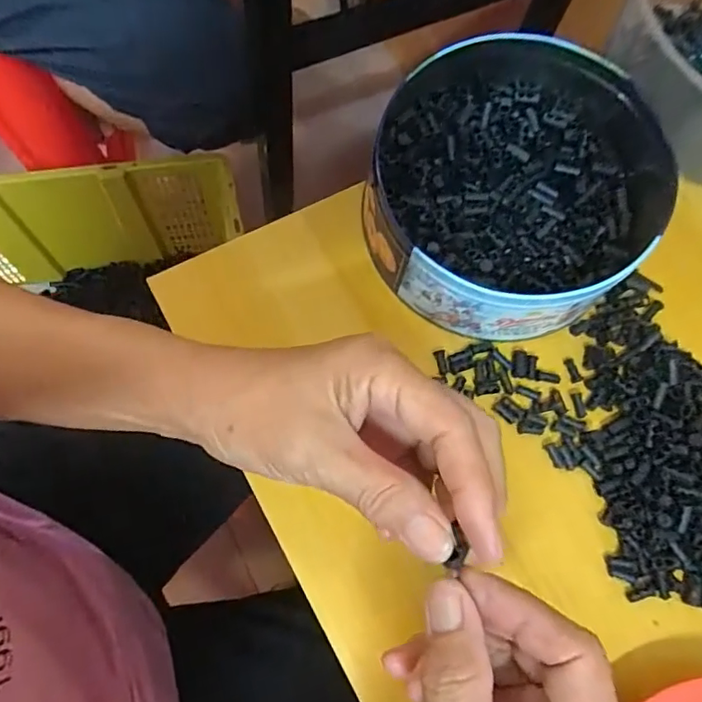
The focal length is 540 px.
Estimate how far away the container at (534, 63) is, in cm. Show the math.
Opposite edges: (363, 189), (678, 189)
Actual size ≈ 20.9 cm
Size in the image = 678 − 363 = 315 px
Distance from the camera = focal length × actual size ÷ size in the image = 540 × 20.9 ÷ 315 = 35.8 cm
